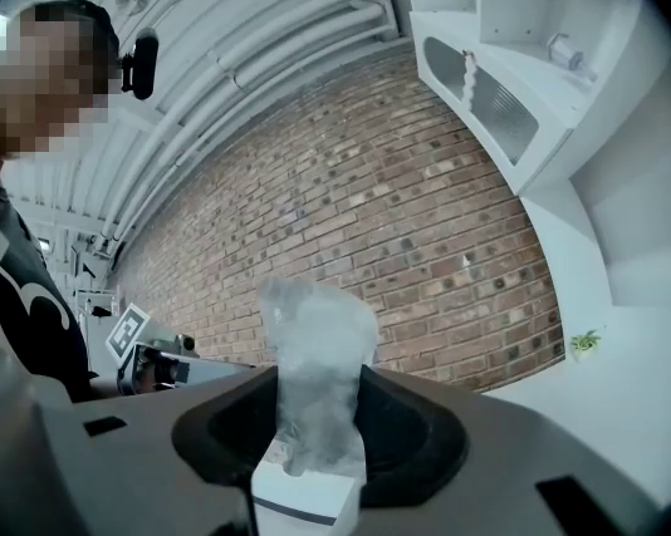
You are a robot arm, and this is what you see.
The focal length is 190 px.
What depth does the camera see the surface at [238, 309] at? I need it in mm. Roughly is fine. 888 millimetres.
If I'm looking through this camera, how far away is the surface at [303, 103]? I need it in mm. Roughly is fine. 969 millimetres.
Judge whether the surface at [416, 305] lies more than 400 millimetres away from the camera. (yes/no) Yes.
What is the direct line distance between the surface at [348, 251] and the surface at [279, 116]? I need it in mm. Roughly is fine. 1048 millimetres.
